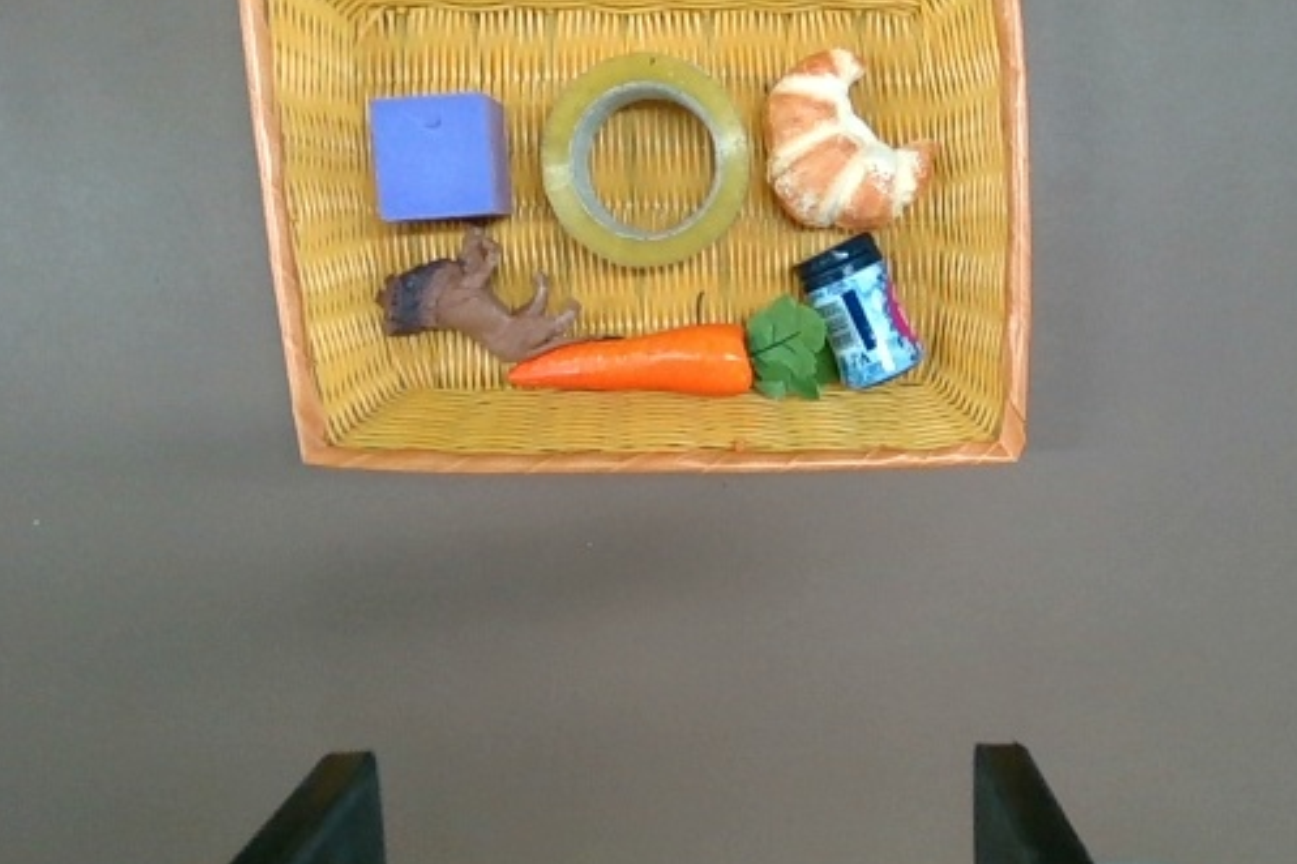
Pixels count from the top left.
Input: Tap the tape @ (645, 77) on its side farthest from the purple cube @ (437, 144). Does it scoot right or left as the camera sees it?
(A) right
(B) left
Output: B
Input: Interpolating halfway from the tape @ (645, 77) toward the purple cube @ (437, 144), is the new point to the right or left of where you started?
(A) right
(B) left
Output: B
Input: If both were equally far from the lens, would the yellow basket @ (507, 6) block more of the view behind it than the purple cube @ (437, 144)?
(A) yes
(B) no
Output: A
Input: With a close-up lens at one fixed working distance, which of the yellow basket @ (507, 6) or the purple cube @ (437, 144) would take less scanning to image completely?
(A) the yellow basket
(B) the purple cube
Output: B
